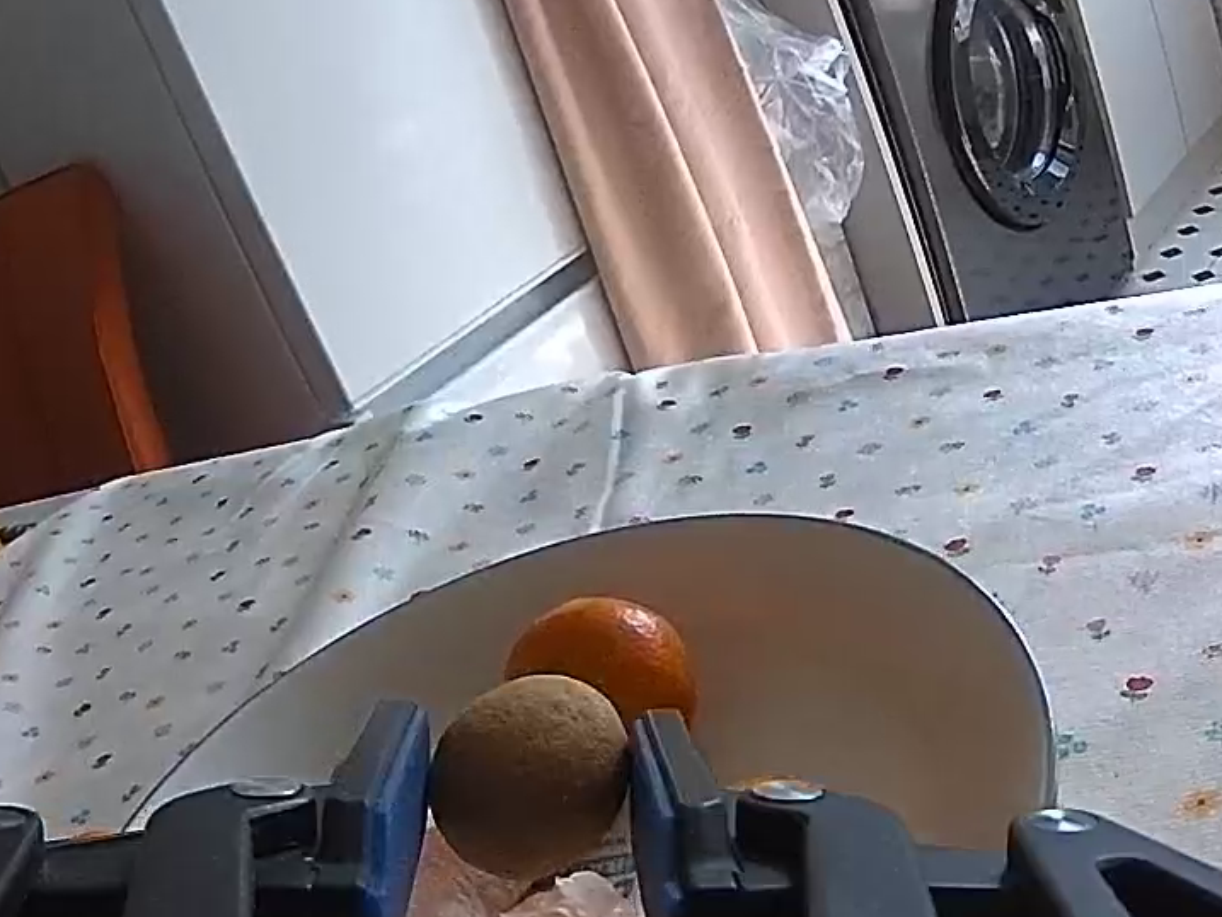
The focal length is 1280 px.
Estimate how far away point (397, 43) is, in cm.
113.4
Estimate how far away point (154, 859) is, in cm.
8.4
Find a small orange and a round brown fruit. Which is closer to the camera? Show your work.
Small orange: at (628, 653), depth ≈ 26.9 cm
Round brown fruit: at (532, 767), depth ≈ 12.3 cm
Comparison: 12.3 < 26.9
Answer: round brown fruit
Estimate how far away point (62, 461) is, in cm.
119.9
